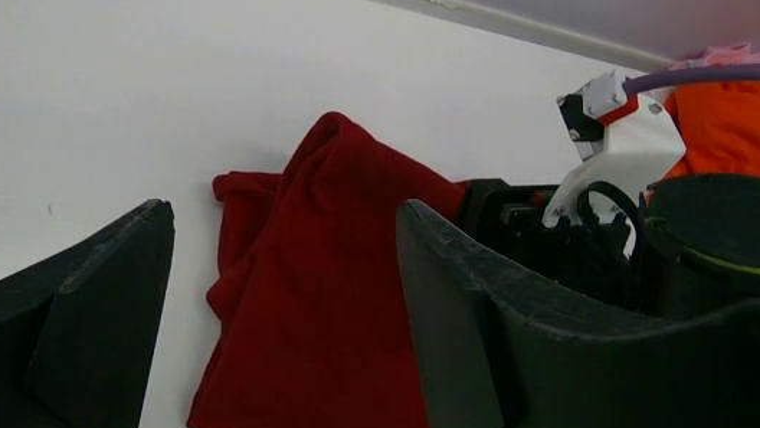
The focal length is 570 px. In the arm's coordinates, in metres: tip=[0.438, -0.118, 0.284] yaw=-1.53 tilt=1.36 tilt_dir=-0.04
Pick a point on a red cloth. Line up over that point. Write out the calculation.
Red cloth: at (311, 372)
Going straight down, the gripper lands at: (163, 336)
Offset right in the picture ≈ 0.095 m
Offset up in the picture ≈ -0.023 m
Picture right, in the arm's axes = (cos(yaw), sin(yaw)) = (cos(-1.53), sin(-1.53)) = (0.041, -0.999)
Picture up, in the arm's axes = (-sin(yaw), cos(yaw)) = (0.999, 0.041)
Move = offset right · picture right + offset up · picture up = 0.095 · (0.041, -0.999) + (-0.023) · (0.999, 0.041) = (-0.019, -0.096) m
New position = tip + move = (0.438, -0.118) + (-0.019, -0.096) = (0.419, -0.214) m
Length of the move = √((-0.019)² + (-0.096)²) = 0.098 m
Lined up to begin with (within 0.02 m)? 0.098 ≥ 0.02, so no
